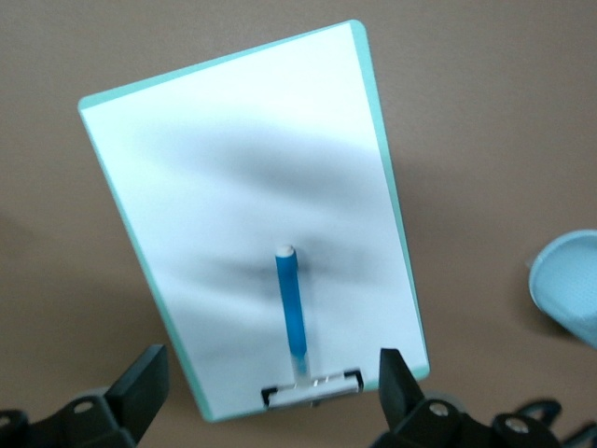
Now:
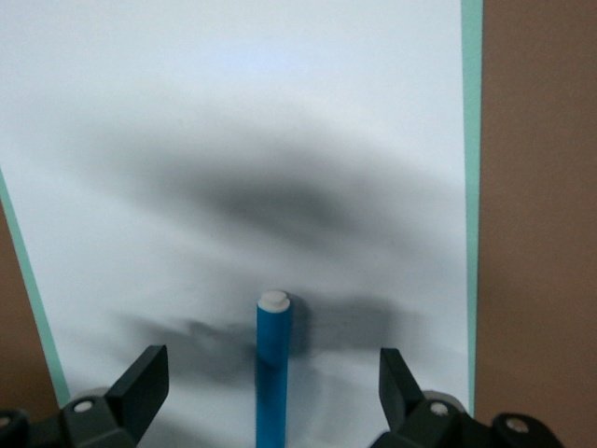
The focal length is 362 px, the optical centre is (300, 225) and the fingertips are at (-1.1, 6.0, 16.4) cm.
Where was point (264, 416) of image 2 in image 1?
[290, 324]
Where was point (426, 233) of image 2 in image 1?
[366, 193]
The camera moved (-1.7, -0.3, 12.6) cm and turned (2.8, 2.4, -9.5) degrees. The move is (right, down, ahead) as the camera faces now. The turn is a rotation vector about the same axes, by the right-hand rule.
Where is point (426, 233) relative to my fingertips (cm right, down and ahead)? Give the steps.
In image 1: (366, 193)
Lens distortion: small
With the camera's turn undone = (366, 193) rotated by (-2.8, -2.4, 9.5) degrees = (353, 221)
Disparity in x = 353 - 426 = -73 px
Pixels from centre = 353 - 300 = 53 px
Depth = (focal length * move right - pixels from centre * move ahead) / disparity = (362 * (-1.7) - 53 * 12.6) / (-73) = (-615.4 - 667.8) / (-73) = -1283.2 / (-73) = 17.6 cm
Right of the camera = (x - centre x) * depth / focal length = (426 - 300) * 17.6 / 362 = 6.1 cm
Down from the camera = (y - centre y) * depth / focal length = (233 - 225) * 17.6 / 362 = 0.4 cm
Offset = (right, down, depth) - fingertips = (6.1, 0.4, 17.6) - (-1.1, 6.0, 16.4) = (7.2, -5.6, 1.2) cm
If I closed now, would that point be between the fingertips? no
